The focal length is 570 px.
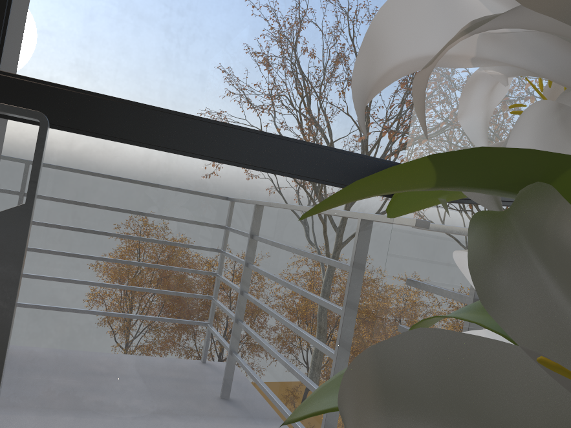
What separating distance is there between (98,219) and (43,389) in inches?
120

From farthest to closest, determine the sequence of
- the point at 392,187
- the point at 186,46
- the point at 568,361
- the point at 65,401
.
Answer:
the point at 65,401 > the point at 186,46 > the point at 392,187 > the point at 568,361

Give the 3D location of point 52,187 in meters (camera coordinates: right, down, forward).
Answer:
(-1.37, -0.15, 3.38)

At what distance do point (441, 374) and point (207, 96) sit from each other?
3.77 metres

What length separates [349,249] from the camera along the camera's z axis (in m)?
4.17

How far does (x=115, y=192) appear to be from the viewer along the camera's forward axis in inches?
142

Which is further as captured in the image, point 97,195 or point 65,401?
point 65,401

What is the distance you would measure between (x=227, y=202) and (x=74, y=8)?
1506 mm

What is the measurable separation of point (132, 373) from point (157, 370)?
29cm

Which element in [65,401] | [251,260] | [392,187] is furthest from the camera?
[251,260]

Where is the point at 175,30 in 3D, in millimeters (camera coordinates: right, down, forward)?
(-718, -1202, 3743)

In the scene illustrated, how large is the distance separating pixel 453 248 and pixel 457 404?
364 centimetres

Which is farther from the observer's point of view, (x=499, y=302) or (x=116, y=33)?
(x=116, y=33)

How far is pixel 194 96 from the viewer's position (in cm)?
384

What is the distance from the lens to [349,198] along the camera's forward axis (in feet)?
0.71

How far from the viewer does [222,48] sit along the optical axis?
12.8 feet

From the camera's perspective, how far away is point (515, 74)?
322 mm

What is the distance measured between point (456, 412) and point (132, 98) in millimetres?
3598

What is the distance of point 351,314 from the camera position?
6.40m

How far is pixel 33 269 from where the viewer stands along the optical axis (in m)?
3.40

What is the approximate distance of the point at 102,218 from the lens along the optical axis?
3.51 metres

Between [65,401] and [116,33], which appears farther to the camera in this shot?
[65,401]

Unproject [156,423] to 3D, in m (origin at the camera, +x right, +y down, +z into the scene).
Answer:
(-1.35, 2.20, 6.05)
